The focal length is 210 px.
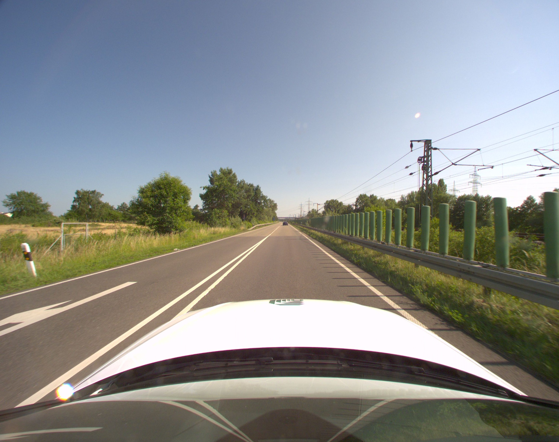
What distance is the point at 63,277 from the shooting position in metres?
5.96

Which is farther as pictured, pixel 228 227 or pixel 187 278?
pixel 228 227

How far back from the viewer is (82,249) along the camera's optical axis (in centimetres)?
913

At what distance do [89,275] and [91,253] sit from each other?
437cm

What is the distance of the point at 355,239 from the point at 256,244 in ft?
21.8

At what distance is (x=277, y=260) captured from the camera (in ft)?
26.5

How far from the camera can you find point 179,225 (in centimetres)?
1768

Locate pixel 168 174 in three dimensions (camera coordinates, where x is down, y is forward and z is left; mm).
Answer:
(-3607, 16963, 9353)

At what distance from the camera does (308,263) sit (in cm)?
754

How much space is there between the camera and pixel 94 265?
7438 mm

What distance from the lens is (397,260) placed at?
6618 millimetres

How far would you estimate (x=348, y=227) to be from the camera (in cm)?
1228

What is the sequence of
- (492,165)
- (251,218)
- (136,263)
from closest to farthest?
(136,263) → (492,165) → (251,218)

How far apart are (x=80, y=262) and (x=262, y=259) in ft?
23.4

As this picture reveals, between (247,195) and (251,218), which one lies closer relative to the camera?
(247,195)

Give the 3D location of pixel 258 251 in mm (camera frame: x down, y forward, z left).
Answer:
(1591, 10784, 1269)

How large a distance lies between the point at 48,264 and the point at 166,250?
168 inches

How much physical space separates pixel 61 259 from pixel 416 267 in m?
12.1

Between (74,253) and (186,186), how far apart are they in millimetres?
10386

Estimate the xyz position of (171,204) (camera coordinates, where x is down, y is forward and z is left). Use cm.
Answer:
(-118, 1616, 866)

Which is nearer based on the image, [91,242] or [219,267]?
[219,267]

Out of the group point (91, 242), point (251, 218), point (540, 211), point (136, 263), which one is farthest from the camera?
point (251, 218)

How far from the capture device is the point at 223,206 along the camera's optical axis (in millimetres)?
33250
